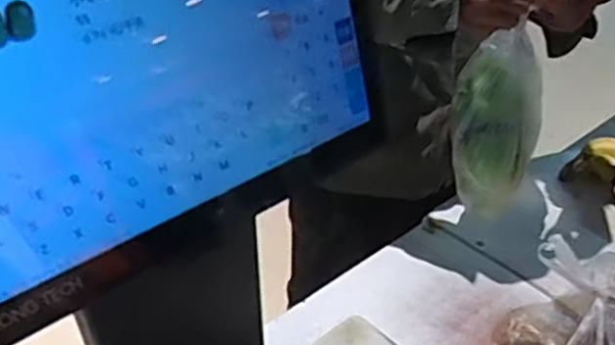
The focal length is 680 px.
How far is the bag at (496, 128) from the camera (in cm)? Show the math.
Endpoints: (496, 31), (496, 212)
True size ≈ 26.3 cm
Size in the image = 212 - 31 = 181 px
Depth = focal length * true size / size in the image = 680 * 26.3 / 181 = 98.8 cm
